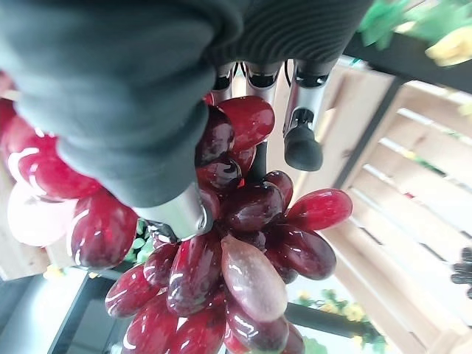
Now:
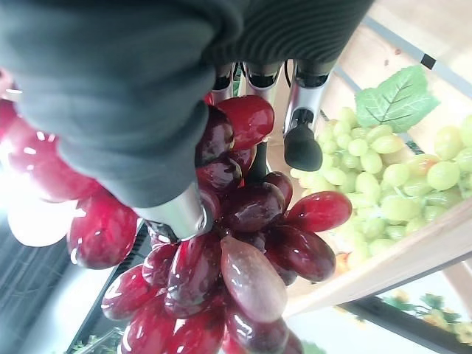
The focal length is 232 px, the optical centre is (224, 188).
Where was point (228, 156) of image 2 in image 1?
on the gripper
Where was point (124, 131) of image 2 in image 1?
on the gripper
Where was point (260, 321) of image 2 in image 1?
moved
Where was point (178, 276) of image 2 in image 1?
moved
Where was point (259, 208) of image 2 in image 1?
moved
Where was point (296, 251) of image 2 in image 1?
moved
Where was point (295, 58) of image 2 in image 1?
on the gripper
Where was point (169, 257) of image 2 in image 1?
on the gripper
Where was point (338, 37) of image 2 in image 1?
on the gripper
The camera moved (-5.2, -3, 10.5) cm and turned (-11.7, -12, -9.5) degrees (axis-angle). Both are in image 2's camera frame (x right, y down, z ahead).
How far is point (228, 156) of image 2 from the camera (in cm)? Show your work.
Same point in image 1: it moves with the camera, so can't triangulate
Depth ≈ 10.9 cm
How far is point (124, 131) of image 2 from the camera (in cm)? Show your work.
Same point in image 1: it moves with the camera, so can't triangulate
Depth ≈ 4.9 cm
